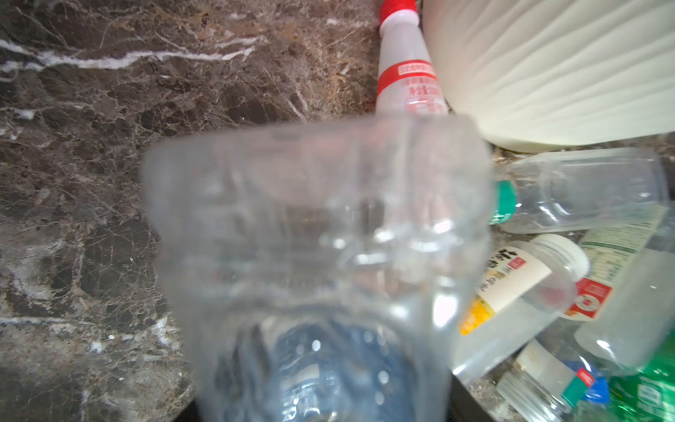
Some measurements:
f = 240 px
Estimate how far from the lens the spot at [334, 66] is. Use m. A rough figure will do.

The depth is 0.21m.

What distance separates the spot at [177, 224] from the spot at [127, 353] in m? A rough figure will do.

Best guess: 0.09m.

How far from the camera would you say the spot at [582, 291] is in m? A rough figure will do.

I'd estimate 0.19m.

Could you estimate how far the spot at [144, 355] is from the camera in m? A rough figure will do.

I'd estimate 0.17m.

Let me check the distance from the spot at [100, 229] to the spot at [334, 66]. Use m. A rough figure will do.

Around 0.22m.

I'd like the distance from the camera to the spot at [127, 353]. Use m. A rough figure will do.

I'd estimate 0.17m.

